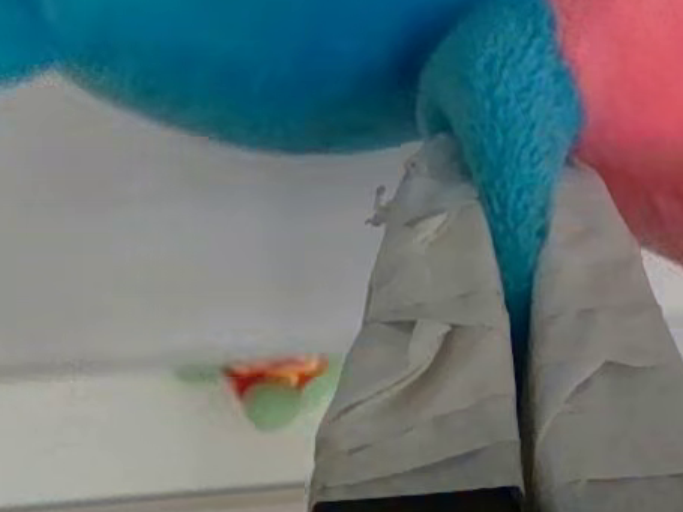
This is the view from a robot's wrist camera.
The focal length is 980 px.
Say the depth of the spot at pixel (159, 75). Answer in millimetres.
Around 122 millimetres.
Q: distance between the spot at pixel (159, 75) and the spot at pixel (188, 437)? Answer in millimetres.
The distance is about 611 millimetres.
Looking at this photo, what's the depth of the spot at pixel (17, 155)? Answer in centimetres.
About 26.3 centimetres from the camera.
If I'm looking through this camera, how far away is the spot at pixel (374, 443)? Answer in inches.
I'd estimate 3.5 inches.
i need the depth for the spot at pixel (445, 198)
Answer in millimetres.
The spot at pixel (445, 198) sits about 113 millimetres away.
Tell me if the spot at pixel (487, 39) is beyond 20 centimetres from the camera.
nope
